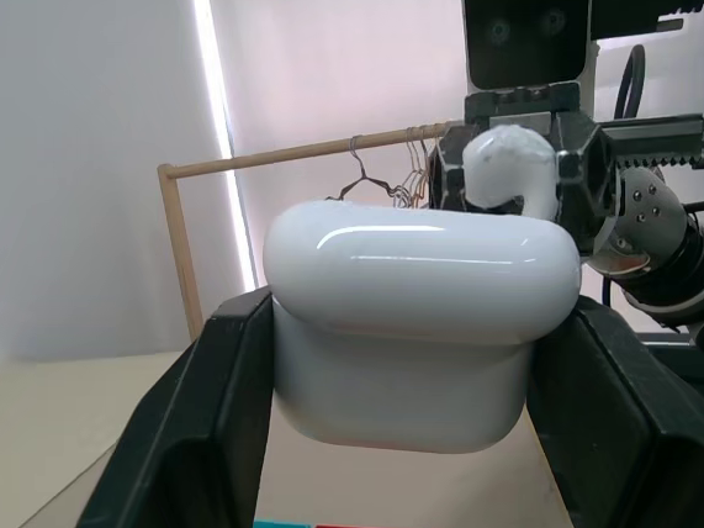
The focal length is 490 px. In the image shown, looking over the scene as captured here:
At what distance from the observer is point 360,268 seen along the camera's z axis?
0.242 feet

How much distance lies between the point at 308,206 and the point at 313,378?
3.2 centimetres

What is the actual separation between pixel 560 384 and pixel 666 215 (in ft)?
0.737

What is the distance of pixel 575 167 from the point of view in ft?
0.380

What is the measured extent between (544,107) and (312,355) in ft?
0.376

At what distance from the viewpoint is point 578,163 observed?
0.117 meters

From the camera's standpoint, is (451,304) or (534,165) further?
(534,165)

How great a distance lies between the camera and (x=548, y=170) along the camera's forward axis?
0.363 feet

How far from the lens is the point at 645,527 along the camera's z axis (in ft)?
0.206

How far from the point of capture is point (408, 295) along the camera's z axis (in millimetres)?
74

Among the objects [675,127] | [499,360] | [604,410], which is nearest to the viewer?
[604,410]

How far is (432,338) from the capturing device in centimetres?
7.9

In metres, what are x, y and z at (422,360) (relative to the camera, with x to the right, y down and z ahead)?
(0.013, 0.017, 0.086)

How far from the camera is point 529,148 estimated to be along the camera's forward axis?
10.9 cm

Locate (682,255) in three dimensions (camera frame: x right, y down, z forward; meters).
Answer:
(0.186, -0.004, 0.269)

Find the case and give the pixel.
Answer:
[422,317]

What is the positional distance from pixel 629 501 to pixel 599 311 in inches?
1.13

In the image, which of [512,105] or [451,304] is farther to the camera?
[512,105]
